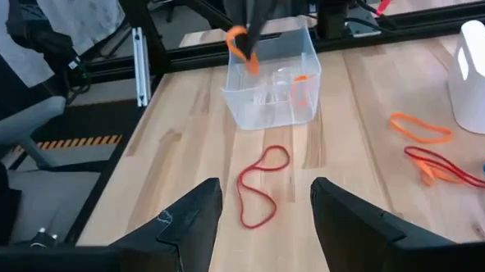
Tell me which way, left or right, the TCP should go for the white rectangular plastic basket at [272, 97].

right

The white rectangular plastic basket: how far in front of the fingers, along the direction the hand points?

10.4 inches

